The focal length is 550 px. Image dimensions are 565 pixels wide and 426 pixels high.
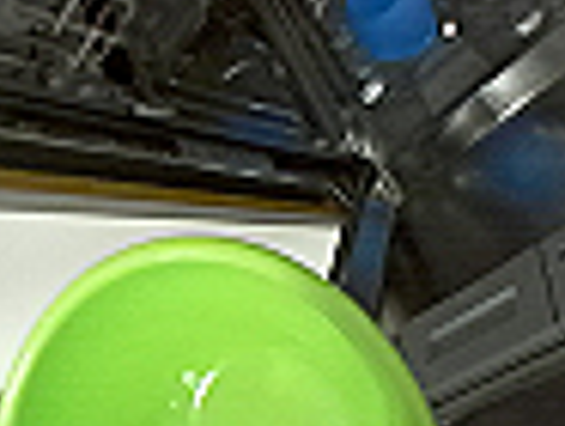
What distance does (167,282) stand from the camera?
139 millimetres

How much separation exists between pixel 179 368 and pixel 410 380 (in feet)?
0.286

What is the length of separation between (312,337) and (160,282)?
0.134 feet

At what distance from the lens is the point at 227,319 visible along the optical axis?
5.94 inches

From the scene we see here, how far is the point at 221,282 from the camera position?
13.5cm

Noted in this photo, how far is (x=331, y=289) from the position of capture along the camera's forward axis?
0.355 feet

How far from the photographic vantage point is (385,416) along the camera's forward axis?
0.112m

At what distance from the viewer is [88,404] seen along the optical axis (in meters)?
0.161

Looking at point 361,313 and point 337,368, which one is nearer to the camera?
point 361,313

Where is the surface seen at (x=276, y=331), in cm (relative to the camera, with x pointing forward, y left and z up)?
(14.8, 0.1, -3.2)

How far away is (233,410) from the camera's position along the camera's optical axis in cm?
16.5

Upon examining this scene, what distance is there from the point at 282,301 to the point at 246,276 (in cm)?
1.2

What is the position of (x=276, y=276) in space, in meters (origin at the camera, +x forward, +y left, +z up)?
(0.114, 0.001, -0.013)

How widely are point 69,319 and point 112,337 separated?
0.057 feet

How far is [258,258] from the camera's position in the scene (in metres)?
0.114

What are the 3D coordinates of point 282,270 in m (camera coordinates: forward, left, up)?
(0.113, 0.000, -0.012)

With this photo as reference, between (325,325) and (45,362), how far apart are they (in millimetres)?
71

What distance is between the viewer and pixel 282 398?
0.516 feet

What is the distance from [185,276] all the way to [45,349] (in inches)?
1.55

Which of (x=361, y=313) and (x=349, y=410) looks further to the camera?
(x=349, y=410)
